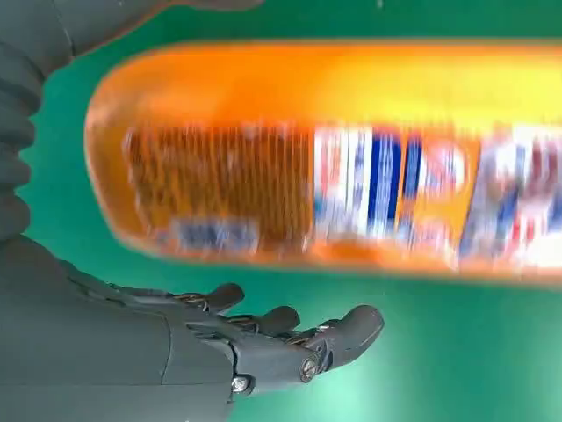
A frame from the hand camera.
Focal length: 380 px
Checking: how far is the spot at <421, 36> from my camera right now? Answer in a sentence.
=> The spot at <421, 36> is at a depth of 15.8 cm.
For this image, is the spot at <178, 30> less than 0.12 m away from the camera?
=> no
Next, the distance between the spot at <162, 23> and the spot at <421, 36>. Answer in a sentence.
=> In the real scene, the spot at <162, 23> and the spot at <421, 36> are separated by 12.1 cm, point to point.
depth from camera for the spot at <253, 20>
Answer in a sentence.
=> The z-distance from the camera to the spot at <253, 20> is 17.3 cm.
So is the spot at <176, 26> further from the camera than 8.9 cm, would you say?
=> yes
